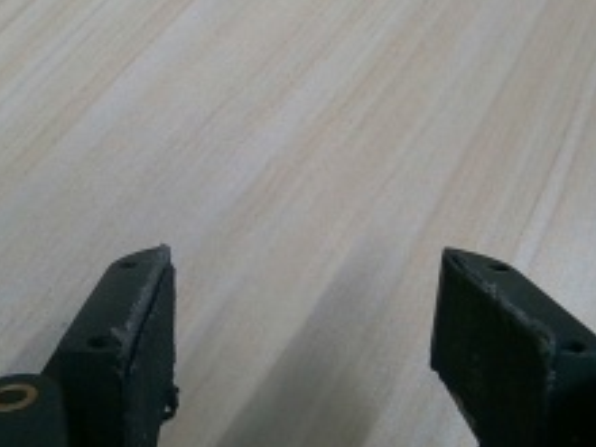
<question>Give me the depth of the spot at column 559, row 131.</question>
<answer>about 0.16 meters</answer>
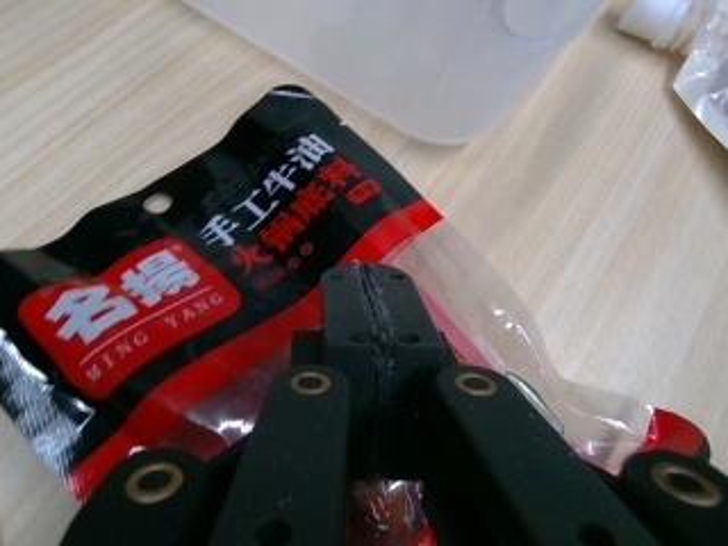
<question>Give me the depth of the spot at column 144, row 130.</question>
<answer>about 0.15 meters</answer>
